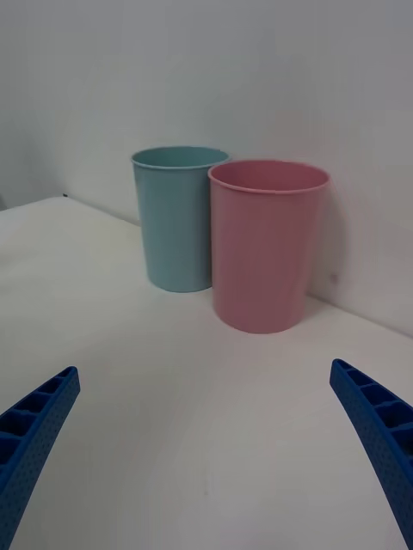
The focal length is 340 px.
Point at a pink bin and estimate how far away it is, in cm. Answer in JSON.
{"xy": [264, 229], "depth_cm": 42.1}
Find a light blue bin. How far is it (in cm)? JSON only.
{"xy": [172, 193], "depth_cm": 50.6}
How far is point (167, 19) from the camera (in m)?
0.568
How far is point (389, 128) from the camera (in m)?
0.421
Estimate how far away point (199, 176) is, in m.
0.497
